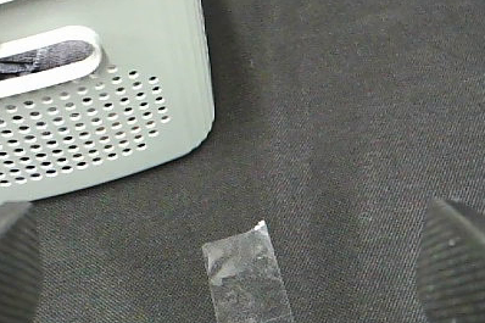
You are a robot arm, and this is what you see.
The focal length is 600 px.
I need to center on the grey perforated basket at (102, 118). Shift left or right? Easy: left.
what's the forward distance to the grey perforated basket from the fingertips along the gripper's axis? 0.241 m along the approach axis.
